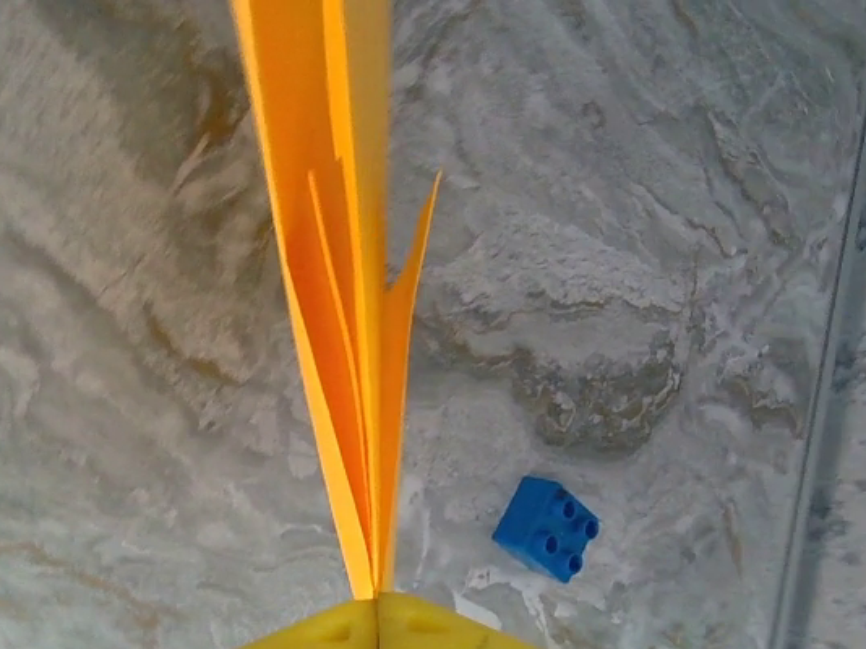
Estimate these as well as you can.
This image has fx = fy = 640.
<question>How wide do my fingers need to spread to hold the blue brick near <547, 526>?</question>
<answer>36 millimetres</answer>
<question>How far into the scene is the blue brick near <547, 526>, counting from the camera?</question>
<answer>254 millimetres</answer>
